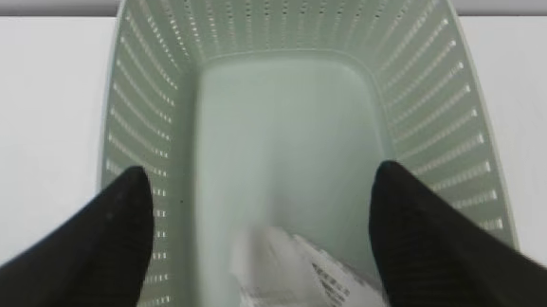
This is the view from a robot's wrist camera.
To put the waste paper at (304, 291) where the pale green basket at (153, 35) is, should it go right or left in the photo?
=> Left.
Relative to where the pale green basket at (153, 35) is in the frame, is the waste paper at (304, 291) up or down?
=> Down.
